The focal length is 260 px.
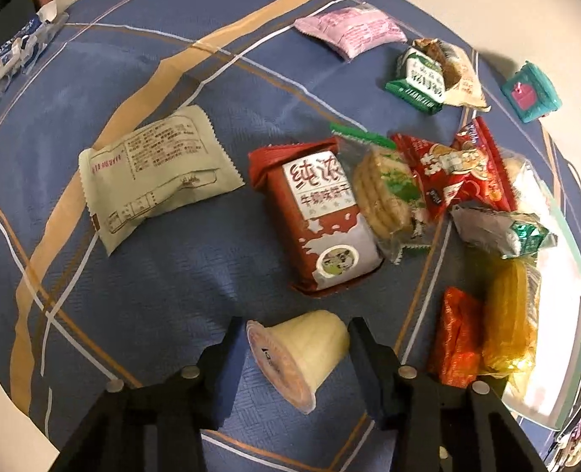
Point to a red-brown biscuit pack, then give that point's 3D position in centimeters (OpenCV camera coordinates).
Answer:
(321, 217), at (1.4, -0.8, 11.1)

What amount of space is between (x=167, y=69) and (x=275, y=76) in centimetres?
7.9

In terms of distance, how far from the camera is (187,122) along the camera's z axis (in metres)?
0.130

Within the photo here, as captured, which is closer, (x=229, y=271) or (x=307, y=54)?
(x=229, y=271)

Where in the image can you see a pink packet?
[351, 32]

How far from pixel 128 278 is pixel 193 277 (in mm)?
35

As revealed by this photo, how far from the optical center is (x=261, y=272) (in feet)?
0.402

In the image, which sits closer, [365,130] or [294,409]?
[294,409]

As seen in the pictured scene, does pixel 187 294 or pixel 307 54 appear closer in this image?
pixel 187 294

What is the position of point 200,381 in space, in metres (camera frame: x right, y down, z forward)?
(-0.029, 0.045, 0.068)

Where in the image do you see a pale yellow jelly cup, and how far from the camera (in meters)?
(301, 354), 0.085 meters

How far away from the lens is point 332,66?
0.552 ft

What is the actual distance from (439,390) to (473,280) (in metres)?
0.125

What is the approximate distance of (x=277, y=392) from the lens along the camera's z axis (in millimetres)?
110

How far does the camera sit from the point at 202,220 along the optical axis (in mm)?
123

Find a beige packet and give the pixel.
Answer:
(154,175)

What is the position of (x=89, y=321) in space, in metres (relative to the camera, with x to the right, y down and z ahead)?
(-0.105, 0.041, 0.098)

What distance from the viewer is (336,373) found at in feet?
0.385

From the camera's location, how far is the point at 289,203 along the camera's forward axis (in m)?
0.111

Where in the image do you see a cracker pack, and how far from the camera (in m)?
[385,196], 0.109 m

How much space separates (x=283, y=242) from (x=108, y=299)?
0.095 m

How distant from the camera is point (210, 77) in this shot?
0.144 m
